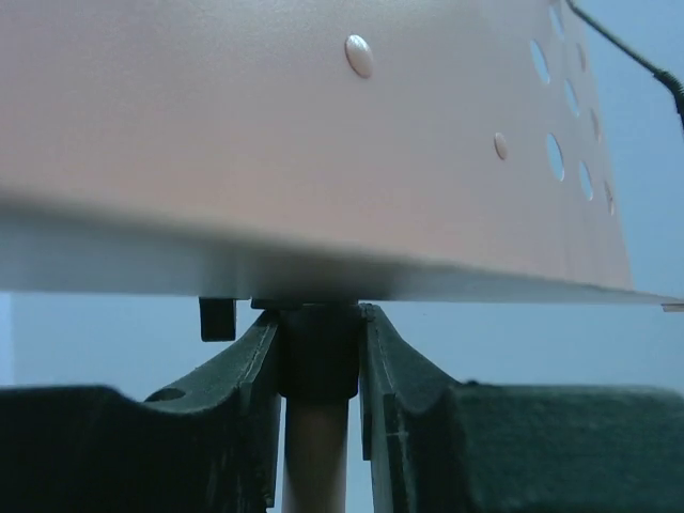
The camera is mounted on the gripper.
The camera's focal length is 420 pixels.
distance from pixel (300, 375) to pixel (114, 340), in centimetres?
53.9 centimeters
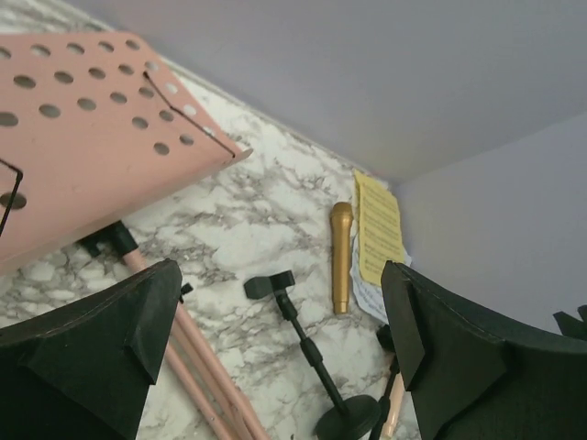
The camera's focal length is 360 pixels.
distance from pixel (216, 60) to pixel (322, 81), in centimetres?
19.0 centimeters
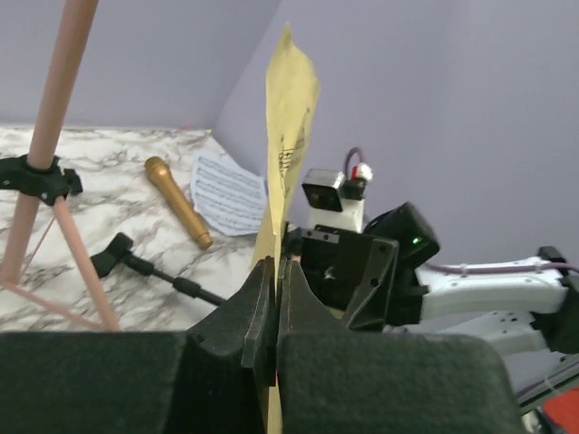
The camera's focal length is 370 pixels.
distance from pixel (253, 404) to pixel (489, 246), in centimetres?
84.1 centimeters
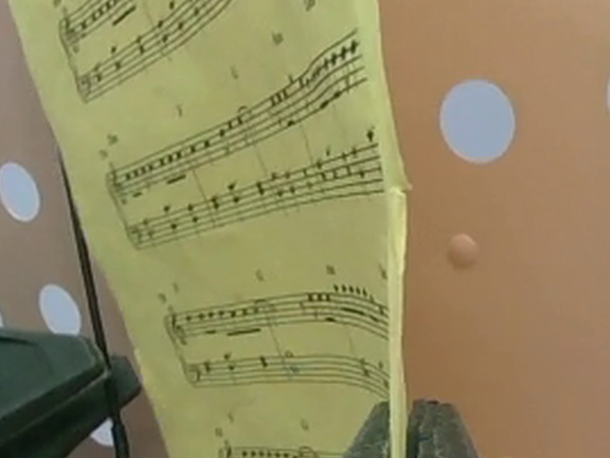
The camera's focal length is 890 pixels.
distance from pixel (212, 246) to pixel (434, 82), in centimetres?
6.7 centimeters
